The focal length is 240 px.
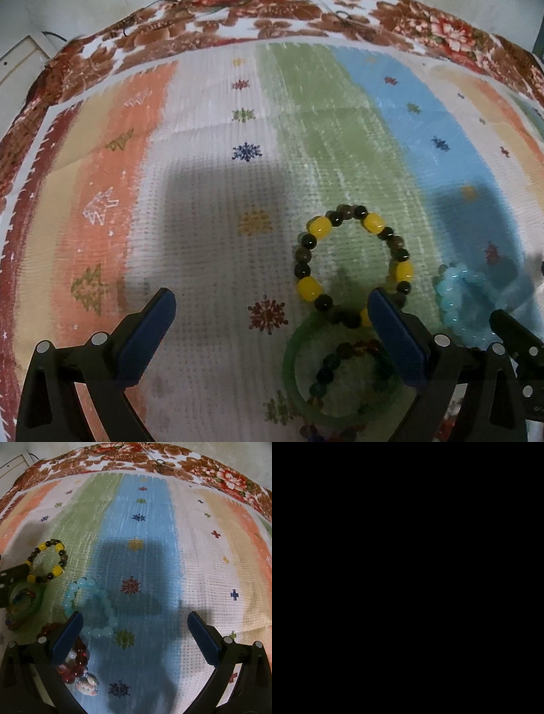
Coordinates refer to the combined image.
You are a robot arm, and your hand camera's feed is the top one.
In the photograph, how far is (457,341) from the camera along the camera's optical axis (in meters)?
0.107

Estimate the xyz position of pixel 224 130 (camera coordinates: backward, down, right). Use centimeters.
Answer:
(-19.4, -8.0, -4.2)

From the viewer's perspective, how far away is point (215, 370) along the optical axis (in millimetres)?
111

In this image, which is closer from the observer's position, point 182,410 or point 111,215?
point 182,410

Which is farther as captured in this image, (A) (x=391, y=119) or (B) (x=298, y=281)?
(A) (x=391, y=119)

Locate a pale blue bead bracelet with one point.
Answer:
[459, 298]

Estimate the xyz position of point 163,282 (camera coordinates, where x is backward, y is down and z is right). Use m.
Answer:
(-0.135, 0.038, -0.069)

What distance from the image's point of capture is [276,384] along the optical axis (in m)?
0.107

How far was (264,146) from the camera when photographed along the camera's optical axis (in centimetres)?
18.2

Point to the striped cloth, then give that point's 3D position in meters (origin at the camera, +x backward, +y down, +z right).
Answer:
(209,187), at (-0.166, -0.025, -0.045)

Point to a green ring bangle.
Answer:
(291, 379)

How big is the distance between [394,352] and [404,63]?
1.321ft

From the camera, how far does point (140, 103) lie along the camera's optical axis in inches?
9.00

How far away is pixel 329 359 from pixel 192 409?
8.6 cm

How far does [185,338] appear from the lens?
0.119 meters

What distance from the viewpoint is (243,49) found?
0.278 m

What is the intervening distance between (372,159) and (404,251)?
81 millimetres

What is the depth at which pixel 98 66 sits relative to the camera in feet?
1.054

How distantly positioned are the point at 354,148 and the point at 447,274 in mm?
122

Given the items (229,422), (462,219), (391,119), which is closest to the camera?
(229,422)
